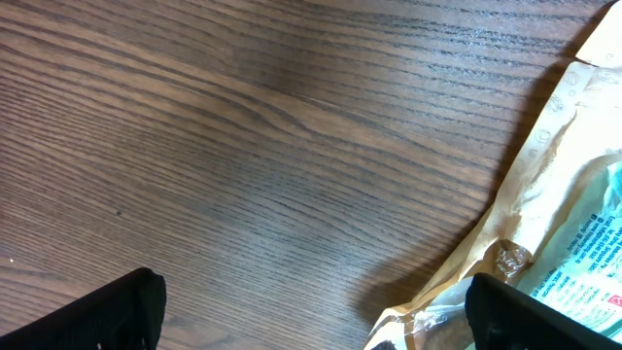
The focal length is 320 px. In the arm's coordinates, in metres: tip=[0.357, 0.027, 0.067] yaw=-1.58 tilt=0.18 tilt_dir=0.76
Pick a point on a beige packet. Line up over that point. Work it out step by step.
Beige packet: pixel (573, 144)
Going straight down, the gripper lands at: (329, 196)
Gap right in the image ≈ 0.101 m
Gap up in the image ≈ 0.035 m
Image right, in the arm's axes = (cos(yaw), sin(yaw)) = (cos(-1.58), sin(-1.58)) = (-0.009, -1.000)
Image up, in the arm's axes = (-sin(yaw), cos(yaw)) = (1.000, -0.009)
Move = gap right · image right + gap up · image up = 0.101 · (-0.009, -1.000) + 0.035 · (1.000, -0.009) = (0.034, -0.101) m
New position = tip + move = (0.357, 0.027) + (0.034, -0.101) = (0.391, -0.074) m
Distance to move = √(0.034² + (-0.101)²) = 0.107 m
Already lined up (within 0.02 m)? 0.107 ≥ 0.02, so no
